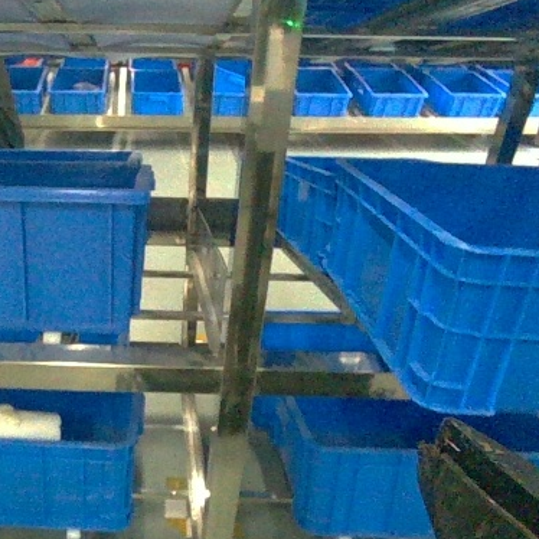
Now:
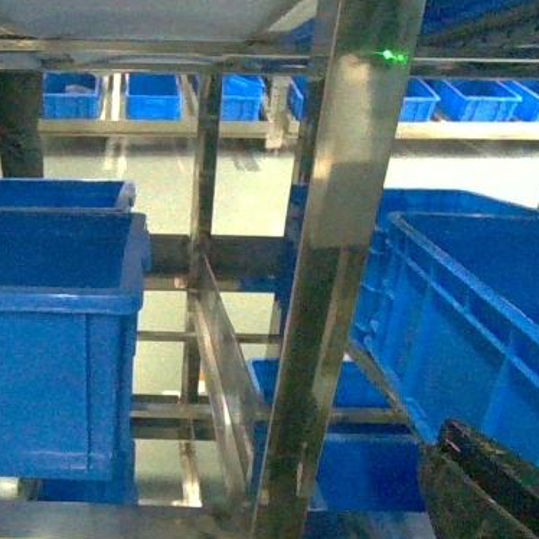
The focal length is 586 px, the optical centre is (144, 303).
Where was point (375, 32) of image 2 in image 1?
[282, 10]
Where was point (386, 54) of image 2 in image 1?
[289, 22]
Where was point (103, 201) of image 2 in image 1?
[116, 159]
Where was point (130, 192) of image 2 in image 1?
[138, 156]
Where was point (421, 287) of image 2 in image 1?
[355, 207]
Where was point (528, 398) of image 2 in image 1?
[404, 255]
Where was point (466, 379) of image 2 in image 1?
[377, 260]
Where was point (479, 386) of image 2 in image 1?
[383, 261]
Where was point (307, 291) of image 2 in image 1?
[252, 171]
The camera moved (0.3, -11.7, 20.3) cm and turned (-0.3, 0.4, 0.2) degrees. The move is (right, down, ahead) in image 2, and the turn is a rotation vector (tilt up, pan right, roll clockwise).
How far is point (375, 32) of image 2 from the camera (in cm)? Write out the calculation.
In image 1: (282, 10)
Lens distortion: small
With the camera's turn undone = (282, 10) rotated by (0.3, -0.4, -0.2) degrees = (277, 6)
Shift in x = 277 - 375 = -98 px
Pixels from centre = 277 - 144 = 133 px
Depth = (focal length × move right - pixels from centre × move ahead) / shift = (586 × 0.3 - 133 × 20.3) / (-98) = (175.8 - 2699.9) / (-98) = -2524.1 / (-98) = 25.8 cm
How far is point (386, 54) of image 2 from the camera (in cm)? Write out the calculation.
In image 1: (289, 22)
Lens distortion: small
With the camera's turn undone = (289, 22) rotated by (0.3, -0.4, -0.2) degrees = (284, 18)
Shift in x = 284 - 386 = -102 px
Pixels from centre = 284 - 144 = 140 px
Depth = (focal length × move right - pixels from centre × move ahead) / shift = (586 × 0.3 - 140 × 20.3) / (-102) = (175.8 - 2842) / (-102) = -2666.2 / (-102) = 26.1 cm
